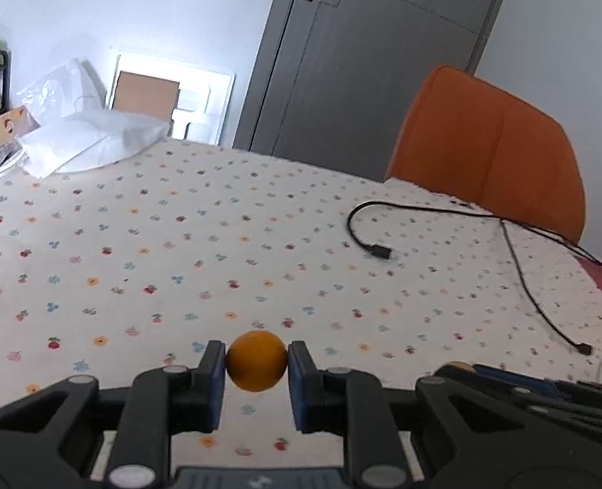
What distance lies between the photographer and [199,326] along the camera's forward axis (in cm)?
24.8

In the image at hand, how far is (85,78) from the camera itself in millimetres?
1308

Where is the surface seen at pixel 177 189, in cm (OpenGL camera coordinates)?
(-10.8, 4.9, -36.6)

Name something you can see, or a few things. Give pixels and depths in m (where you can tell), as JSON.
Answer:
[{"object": "tablecloth", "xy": [148, 256], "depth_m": 0.283}, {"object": "bright orange fruit", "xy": [256, 361], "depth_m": 0.131}, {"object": "chair", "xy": [489, 141], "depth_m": 0.758}, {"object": "cable", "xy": [437, 209]}]

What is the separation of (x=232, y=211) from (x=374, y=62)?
145.8 centimetres

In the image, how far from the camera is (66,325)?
212mm

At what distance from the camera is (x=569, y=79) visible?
3.703 ft

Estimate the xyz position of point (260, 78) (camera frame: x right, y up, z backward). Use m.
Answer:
(-0.146, 0.644, -1.575)

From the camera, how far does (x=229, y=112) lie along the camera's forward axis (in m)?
1.64

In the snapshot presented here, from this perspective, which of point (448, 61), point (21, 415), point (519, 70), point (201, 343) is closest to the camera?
point (21, 415)

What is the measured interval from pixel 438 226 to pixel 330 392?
410mm

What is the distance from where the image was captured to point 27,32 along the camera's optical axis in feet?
4.25

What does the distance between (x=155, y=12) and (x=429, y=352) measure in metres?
1.56

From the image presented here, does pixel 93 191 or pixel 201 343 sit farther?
pixel 93 191

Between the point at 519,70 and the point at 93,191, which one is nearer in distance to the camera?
the point at 93,191

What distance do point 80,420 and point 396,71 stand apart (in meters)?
1.78

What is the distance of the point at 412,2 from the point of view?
1.47 meters

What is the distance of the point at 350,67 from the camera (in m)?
1.59
